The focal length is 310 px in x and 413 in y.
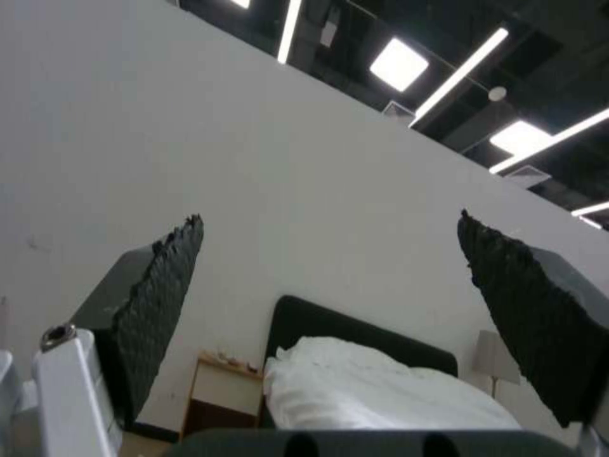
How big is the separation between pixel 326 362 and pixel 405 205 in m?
1.280

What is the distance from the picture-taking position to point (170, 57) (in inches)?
84.92

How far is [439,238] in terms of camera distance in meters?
2.575

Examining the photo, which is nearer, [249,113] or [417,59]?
[249,113]

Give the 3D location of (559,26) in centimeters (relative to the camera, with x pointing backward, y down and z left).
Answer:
(-350.3, -170.3, -288.7)

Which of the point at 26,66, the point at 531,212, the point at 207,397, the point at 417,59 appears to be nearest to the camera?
the point at 207,397

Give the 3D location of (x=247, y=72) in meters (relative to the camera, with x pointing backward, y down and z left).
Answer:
(-2.289, -0.863, 0.427)

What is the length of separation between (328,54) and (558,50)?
114.84 inches

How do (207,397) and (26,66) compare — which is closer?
(207,397)

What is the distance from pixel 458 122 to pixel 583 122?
1686 millimetres

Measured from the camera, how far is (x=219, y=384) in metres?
1.694

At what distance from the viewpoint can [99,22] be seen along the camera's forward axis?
2063 millimetres

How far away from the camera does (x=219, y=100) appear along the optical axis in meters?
2.210

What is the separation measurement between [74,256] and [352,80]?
4148mm

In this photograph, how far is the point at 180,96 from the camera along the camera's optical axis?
2.143m

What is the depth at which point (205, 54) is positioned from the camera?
222.6 centimetres

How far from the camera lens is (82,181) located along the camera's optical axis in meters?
1.930

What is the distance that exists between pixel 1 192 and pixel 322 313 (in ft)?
6.709

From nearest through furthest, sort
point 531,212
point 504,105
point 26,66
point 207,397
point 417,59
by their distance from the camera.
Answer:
point 207,397, point 26,66, point 531,212, point 417,59, point 504,105

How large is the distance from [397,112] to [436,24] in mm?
1128

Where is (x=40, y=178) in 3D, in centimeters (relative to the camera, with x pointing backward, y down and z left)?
(-187.7, -22.5, 161.7)

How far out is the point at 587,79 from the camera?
388.9 cm

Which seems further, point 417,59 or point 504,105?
point 504,105
